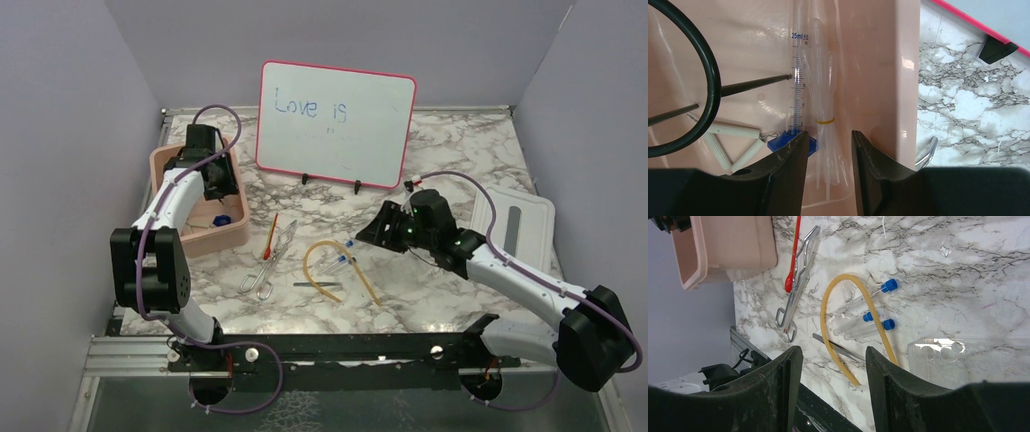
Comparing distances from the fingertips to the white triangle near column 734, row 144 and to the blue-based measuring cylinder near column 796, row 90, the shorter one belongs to the blue-based measuring cylinder.
